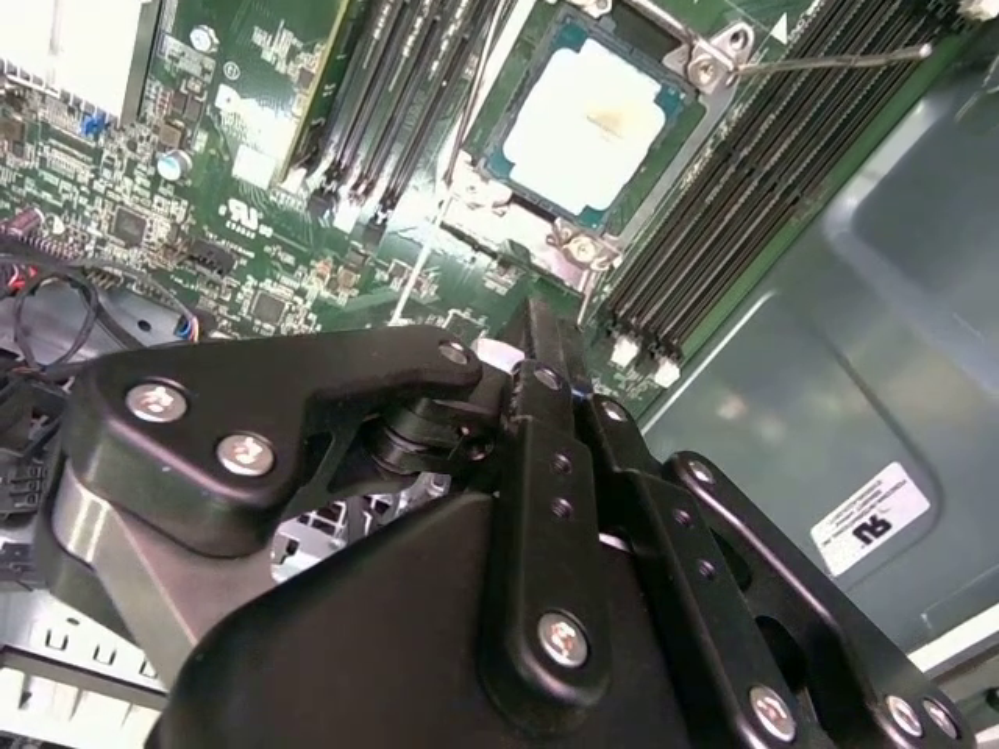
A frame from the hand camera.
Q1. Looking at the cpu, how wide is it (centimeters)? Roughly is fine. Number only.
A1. 4

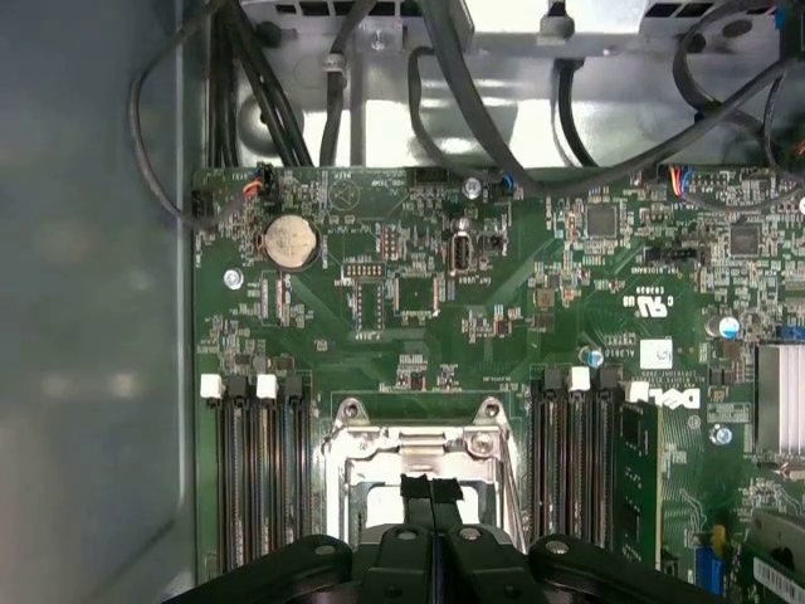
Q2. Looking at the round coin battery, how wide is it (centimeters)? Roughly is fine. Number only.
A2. 2

